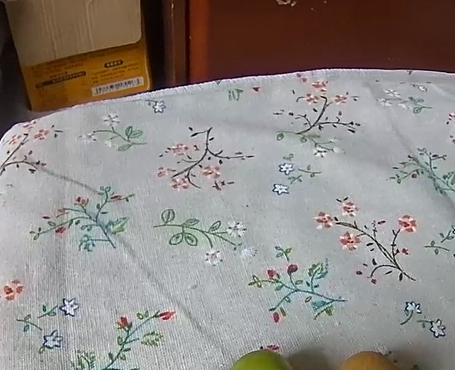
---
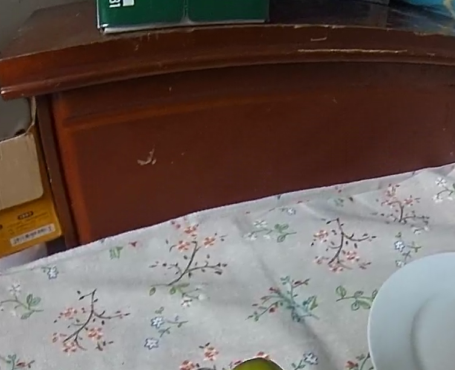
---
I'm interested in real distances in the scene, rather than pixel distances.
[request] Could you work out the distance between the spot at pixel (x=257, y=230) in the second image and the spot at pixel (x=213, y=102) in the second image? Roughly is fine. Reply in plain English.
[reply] It's about 11 centimetres.
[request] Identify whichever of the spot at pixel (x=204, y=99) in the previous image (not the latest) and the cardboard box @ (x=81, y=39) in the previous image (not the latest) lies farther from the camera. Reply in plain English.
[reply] Looks like the cardboard box @ (x=81, y=39) in the previous image (not the latest).
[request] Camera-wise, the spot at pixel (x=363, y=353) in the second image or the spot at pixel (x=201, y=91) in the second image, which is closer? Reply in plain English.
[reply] Going with the spot at pixel (x=363, y=353) in the second image.
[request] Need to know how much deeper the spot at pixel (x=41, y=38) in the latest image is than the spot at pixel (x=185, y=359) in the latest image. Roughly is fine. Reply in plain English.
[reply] Roughly 4 centimetres farther from the camera.
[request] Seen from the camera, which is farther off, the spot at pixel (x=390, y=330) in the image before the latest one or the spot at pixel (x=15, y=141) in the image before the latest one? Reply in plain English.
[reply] That's the spot at pixel (x=15, y=141) in the image before the latest one.
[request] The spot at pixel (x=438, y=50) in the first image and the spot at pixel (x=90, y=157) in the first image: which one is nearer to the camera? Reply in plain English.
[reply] The closer one is the spot at pixel (x=90, y=157) in the first image.
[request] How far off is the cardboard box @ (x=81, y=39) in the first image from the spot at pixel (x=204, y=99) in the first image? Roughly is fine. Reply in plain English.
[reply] roughly 17 centimetres
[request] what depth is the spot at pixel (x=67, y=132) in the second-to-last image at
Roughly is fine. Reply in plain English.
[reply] About 28 centimetres from the camera.
